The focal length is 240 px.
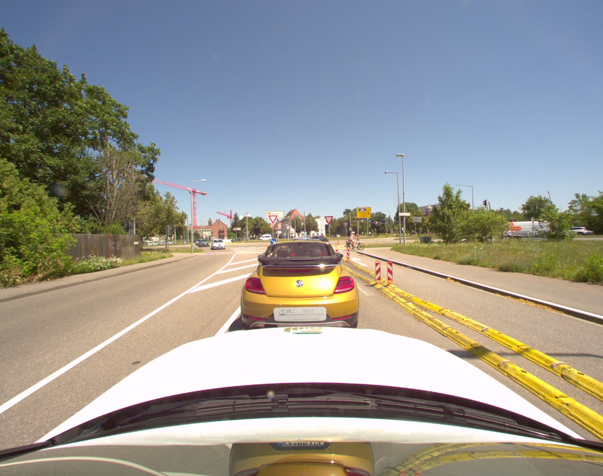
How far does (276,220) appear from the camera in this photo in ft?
69.4

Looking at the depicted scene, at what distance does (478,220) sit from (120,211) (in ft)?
96.4

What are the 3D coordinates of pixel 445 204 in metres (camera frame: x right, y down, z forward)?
(13.78, -3.22, 23.40)

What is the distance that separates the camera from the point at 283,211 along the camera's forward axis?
25.7 metres

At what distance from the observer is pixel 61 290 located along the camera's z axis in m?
8.54

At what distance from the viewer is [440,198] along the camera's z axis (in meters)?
23.3

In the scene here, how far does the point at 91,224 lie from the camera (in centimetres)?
1510

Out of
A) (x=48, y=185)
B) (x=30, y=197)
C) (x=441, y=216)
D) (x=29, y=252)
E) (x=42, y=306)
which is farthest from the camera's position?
(x=441, y=216)

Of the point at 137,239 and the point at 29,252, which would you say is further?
the point at 137,239

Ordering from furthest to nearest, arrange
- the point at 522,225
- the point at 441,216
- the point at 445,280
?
the point at 522,225, the point at 441,216, the point at 445,280

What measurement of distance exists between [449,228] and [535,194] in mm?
77044

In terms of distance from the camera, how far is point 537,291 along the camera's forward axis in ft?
19.0

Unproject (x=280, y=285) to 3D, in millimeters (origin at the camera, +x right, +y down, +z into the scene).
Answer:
(-304, 663, 3489)

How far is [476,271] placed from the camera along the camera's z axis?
875cm

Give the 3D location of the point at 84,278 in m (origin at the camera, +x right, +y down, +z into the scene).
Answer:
(-9.49, 1.73, 10.61)

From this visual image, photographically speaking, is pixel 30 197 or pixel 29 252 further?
pixel 30 197

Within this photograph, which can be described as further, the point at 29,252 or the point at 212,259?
the point at 212,259

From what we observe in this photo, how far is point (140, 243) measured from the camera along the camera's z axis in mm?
18964

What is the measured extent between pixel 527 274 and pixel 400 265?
16.6 feet

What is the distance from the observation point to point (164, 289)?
764 centimetres

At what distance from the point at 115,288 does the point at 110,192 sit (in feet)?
47.4

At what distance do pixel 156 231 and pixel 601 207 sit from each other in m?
76.8

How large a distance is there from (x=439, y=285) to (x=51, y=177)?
22.4 m
